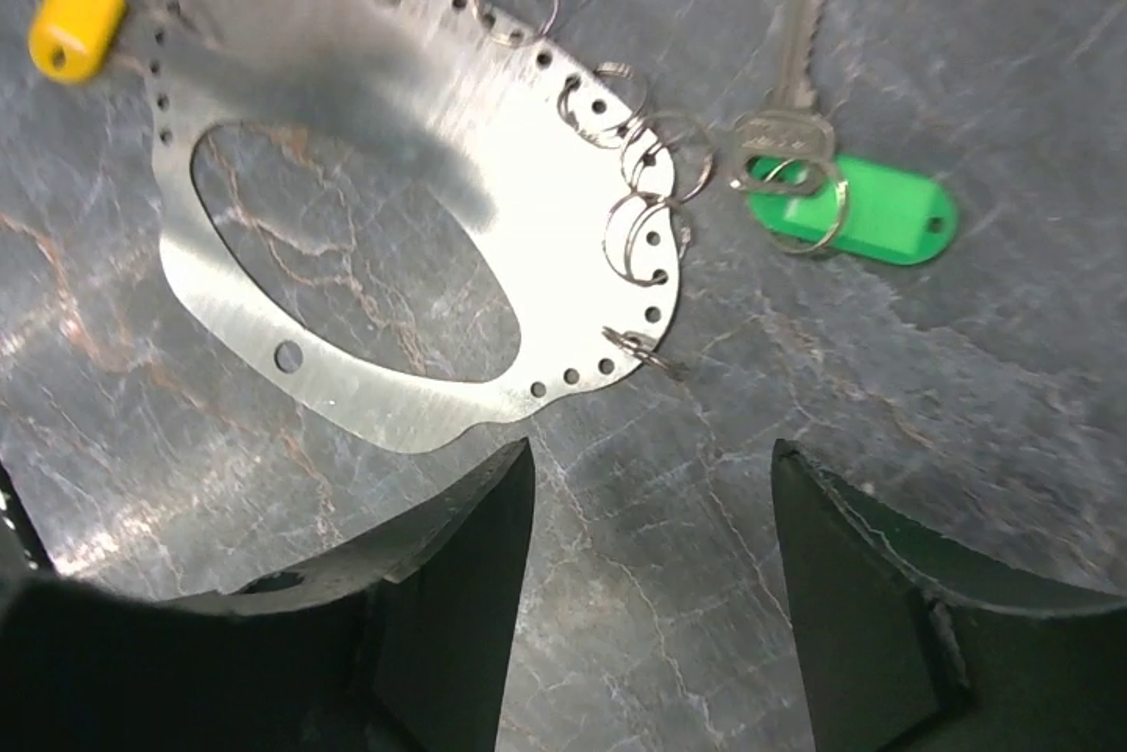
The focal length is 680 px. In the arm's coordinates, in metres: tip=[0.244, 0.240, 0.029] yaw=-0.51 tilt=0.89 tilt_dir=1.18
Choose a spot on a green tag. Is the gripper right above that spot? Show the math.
Green tag: at (899, 227)
Going straight down, the gripper lands at: (666, 443)
Error right in the image ≈ 0.056 m
Error up in the image ≈ 0.052 m
Image right, in the arm's axes = (cos(yaw), sin(yaw)) = (cos(-0.51), sin(-0.51)) = (0.873, -0.488)
Image up, in the arm's axes = (-sin(yaw), cos(yaw)) = (0.488, 0.873)
Move = error right × image right + error up × image up = 0.056 × (0.873, -0.488) + 0.052 × (0.488, 0.873) = (0.074, 0.018) m
Goal = tip + move = (0.244, 0.240) + (0.074, 0.018) = (0.318, 0.258) m
Length of the move = √(0.074² + 0.018²) = 0.076 m
Lined up (within 0.02 m)? 0.076 ≥ 0.02, so no
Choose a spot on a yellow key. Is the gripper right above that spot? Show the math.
Yellow key: at (79, 47)
Going straight down, the gripper lands at: (666, 443)
Error right in the image ≈ -0.170 m
Error up in the image ≈ 0.111 m
Image right, in the arm's axes = (cos(yaw), sin(yaw)) = (cos(-0.51), sin(-0.51)) = (0.873, -0.488)
Image up, in the arm's axes = (-sin(yaw), cos(yaw)) = (0.488, 0.873)
Move = error right × image right + error up × image up = -0.170 × (0.873, -0.488) + 0.111 × (0.488, 0.873) = (-0.094, 0.180) m
Goal = tip + move = (0.244, 0.240) + (-0.094, 0.180) = (0.150, 0.420) m
Length of the move = √((-0.094)² + 0.180²) = 0.203 m
Lined up (within 0.02 m)? 0.203 ≥ 0.02, so no
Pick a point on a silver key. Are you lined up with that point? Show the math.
Silver key: at (784, 133)
Going straight down, the gripper lands at: (666, 443)
Error right in the image ≈ 0.030 m
Error up in the image ≈ 0.076 m
Image right, in the arm's axes = (cos(yaw), sin(yaw)) = (cos(-0.51), sin(-0.51)) = (0.873, -0.488)
Image up, in the arm's axes = (-sin(yaw), cos(yaw)) = (0.488, 0.873)
Move = error right × image right + error up × image up = 0.030 × (0.873, -0.488) + 0.076 × (0.488, 0.873) = (0.063, 0.052) m
Goal = tip + move = (0.244, 0.240) + (0.063, 0.052) = (0.307, 0.292) m
Length of the move = √(0.063² + 0.052²) = 0.082 m
Lined up (within 0.02 m)? 0.082 ≥ 0.02, so no
